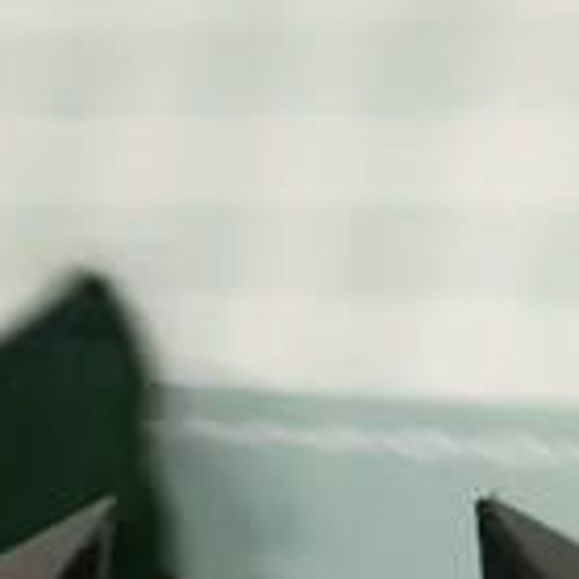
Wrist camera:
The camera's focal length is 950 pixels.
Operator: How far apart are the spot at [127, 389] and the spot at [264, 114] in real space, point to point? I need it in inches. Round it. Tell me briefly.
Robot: My estimate is 5 inches.
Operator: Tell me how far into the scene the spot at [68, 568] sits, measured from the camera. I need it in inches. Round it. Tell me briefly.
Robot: About 6 inches from the camera.
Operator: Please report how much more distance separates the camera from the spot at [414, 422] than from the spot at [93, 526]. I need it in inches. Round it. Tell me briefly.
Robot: About 8 inches further away.
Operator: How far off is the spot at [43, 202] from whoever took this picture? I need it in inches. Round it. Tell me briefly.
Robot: Maybe 18 inches.
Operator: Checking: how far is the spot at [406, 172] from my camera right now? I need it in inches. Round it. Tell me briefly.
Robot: Maybe 15 inches.
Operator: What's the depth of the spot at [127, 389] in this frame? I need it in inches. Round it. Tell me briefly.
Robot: Roughly 17 inches from the viewpoint.
